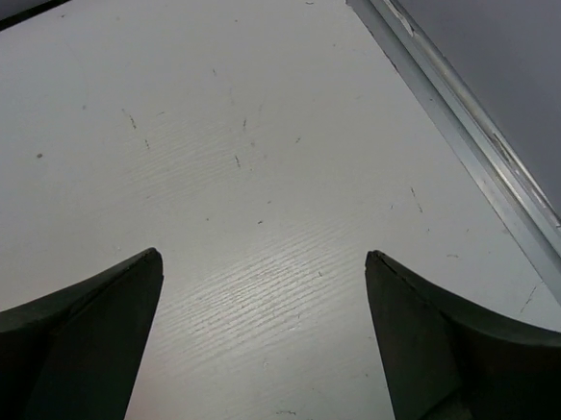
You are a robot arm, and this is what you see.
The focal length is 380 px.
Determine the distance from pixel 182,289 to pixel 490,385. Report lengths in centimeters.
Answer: Just about 30.8 cm.
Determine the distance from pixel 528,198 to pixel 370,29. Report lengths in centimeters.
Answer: Just about 25.0 cm.
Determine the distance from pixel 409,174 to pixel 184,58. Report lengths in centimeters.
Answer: Just about 28.4 cm.
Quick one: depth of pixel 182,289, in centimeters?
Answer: 34.1 cm or so.
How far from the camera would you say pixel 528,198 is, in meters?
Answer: Roughly 0.339 m from the viewpoint.
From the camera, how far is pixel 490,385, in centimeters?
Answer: Somewhere near 6.2 cm.
